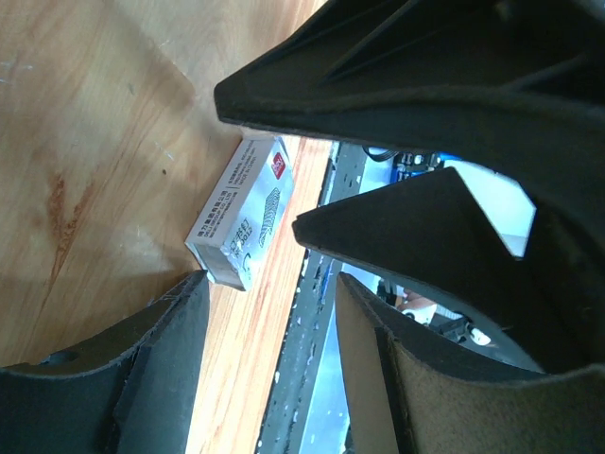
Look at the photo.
The spot at (389, 406) to the spot at (119, 269), how far, in m? Answer in a sentence.
Answer:
Measured in 3D, the distance from the spot at (389, 406) to the spot at (119, 269) is 0.076 metres.
The spot at (352, 403) and the spot at (121, 159): distance, in m? Answer in a sentence.
Answer:
The distance of the spot at (352, 403) from the spot at (121, 159) is about 0.092 metres.
What's the camera depth reading for the spot at (121, 159), in m? Answer in a sentence.
Answer:
Judging by eye, the spot at (121, 159) is 0.102 metres from the camera.
Is the spot at (389, 406) or the spot at (397, 209) the nearer one? Answer in a sentence.
Answer:
The spot at (389, 406) and the spot at (397, 209) differ in depth, and the closer of them is the spot at (389, 406).
